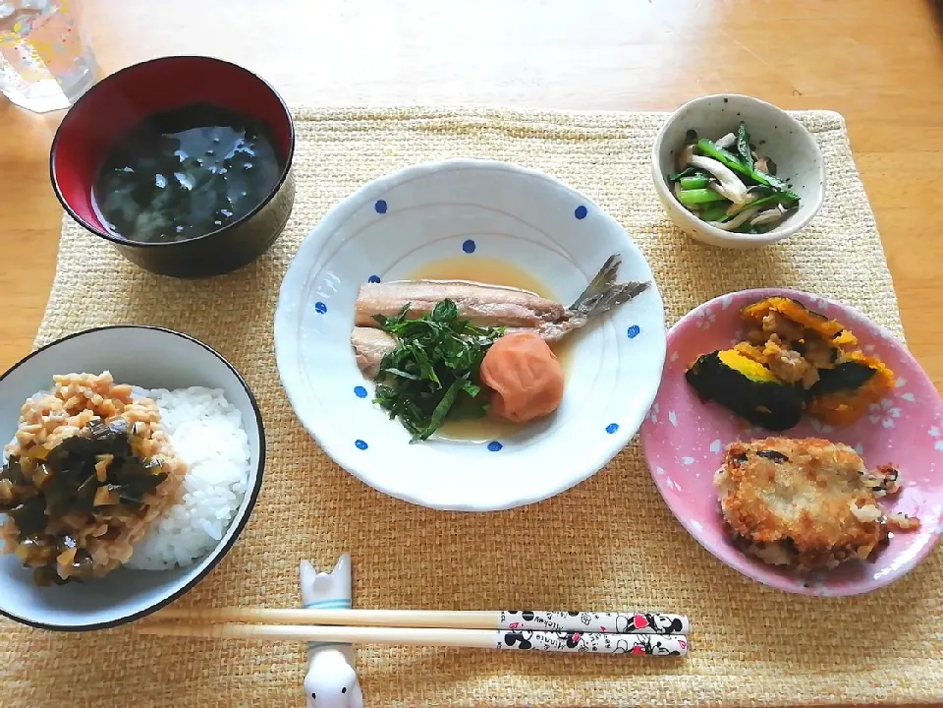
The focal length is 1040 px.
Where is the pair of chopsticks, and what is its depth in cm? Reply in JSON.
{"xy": [438, 627], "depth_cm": 41.4}
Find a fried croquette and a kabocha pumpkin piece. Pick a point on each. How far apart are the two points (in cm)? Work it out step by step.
Fried croquette: pixel (803, 501), depth ≈ 42.3 cm
Kabocha pumpkin piece: pixel (747, 389), depth ≈ 45.2 cm
Offset across the image ≈ 4.7 cm
Depth offset = 45.2 - 42.3 = 2.9 cm
Distance = √(offset across the image² + depth offset²) = √(4.7² + 2.9²) = 5.5 cm
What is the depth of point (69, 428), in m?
0.386
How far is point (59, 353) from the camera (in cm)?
42.1
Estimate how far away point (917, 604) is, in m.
0.430
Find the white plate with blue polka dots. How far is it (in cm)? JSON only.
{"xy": [434, 236], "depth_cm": 49.1}
